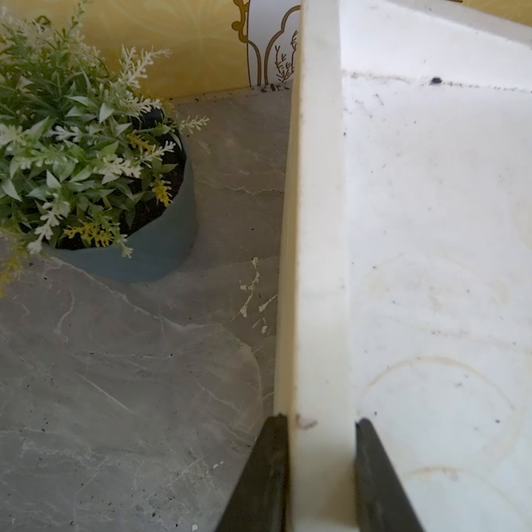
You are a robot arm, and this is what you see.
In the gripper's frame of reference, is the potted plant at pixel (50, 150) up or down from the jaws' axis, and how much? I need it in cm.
up 4.3cm

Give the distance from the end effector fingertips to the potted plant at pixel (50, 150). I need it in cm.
19.1cm

